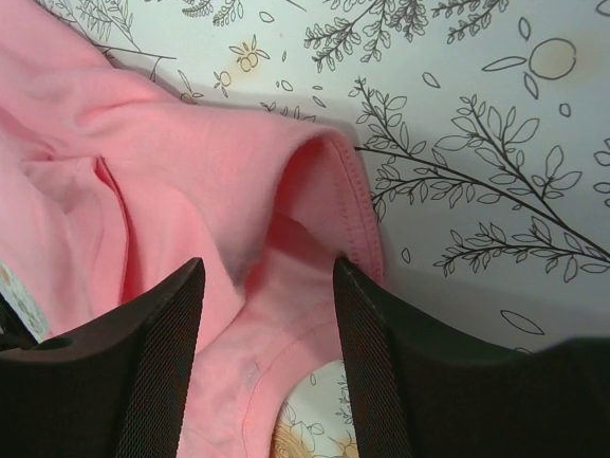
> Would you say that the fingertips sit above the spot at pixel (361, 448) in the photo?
Yes.
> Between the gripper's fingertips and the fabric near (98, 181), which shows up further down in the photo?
The gripper's fingertips.
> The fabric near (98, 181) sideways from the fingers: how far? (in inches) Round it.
Left: 4 in.
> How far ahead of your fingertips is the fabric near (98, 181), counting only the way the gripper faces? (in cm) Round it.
9 cm.
